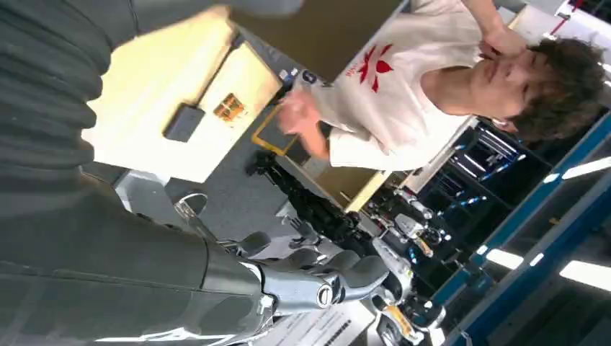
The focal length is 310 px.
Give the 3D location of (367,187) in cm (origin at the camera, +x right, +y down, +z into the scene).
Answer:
(53.9, 10.8, 273.2)

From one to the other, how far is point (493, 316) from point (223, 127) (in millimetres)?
4226

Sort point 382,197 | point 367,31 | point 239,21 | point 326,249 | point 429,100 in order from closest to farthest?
point 367,31, point 239,21, point 429,100, point 326,249, point 382,197

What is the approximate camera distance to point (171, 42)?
443 millimetres

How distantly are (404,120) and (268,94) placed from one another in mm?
375

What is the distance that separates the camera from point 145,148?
0.54 metres

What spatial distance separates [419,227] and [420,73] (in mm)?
3613

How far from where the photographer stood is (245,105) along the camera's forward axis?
0.67 meters

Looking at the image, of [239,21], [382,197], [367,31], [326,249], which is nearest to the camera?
[367,31]

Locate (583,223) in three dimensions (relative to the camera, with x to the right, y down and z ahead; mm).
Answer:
(3192, 548, 3546)

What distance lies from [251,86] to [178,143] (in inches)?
7.33

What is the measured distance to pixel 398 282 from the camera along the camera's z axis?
1.95 meters

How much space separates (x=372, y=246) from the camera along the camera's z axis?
6.781 feet

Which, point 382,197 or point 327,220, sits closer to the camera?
point 327,220

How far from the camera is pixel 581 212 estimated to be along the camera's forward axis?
3.55m

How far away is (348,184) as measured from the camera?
2774 millimetres

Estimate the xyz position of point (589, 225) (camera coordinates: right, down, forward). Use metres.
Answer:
(3.256, 0.574, 3.554)

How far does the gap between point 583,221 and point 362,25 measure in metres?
4.53

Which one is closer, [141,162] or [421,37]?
[141,162]

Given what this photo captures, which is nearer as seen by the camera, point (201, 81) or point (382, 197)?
point (201, 81)

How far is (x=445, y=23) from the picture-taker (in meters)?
0.83

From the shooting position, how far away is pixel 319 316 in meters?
5.62

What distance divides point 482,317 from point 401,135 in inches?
150.25
